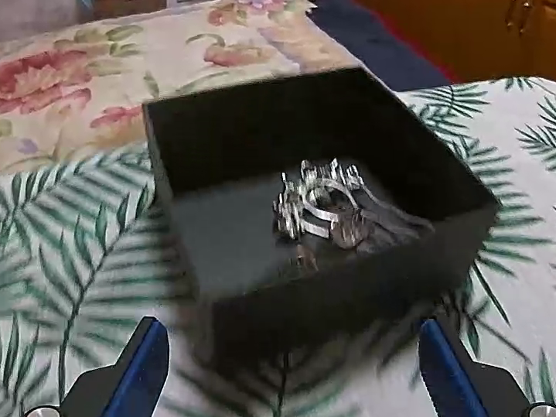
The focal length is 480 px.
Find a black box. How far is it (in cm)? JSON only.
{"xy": [220, 146], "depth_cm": 25.8}
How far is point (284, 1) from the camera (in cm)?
132.2
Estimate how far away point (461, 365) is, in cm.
9.4
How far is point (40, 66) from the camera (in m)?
0.989
